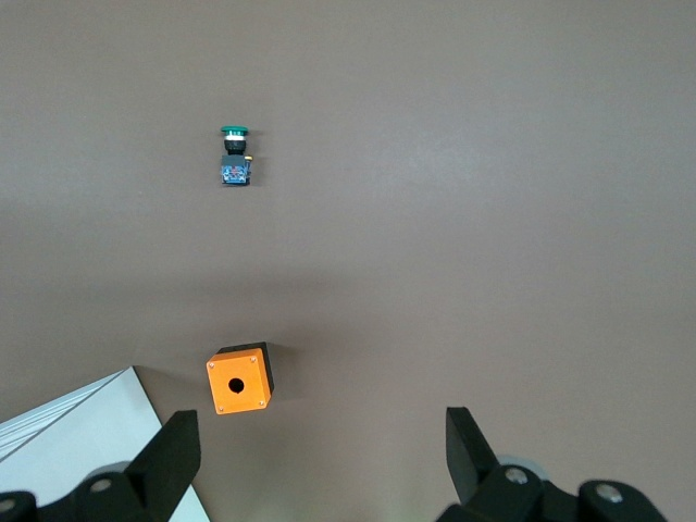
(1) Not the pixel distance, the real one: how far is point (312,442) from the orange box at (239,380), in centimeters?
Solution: They're about 16.4 centimeters apart.
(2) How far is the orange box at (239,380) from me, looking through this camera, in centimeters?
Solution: About 59.3 centimeters.
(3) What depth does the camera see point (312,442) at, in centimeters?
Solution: It's about 65.7 centimeters away.
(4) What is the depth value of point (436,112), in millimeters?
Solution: About 592 millimeters from the camera.
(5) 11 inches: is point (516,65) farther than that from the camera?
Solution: yes
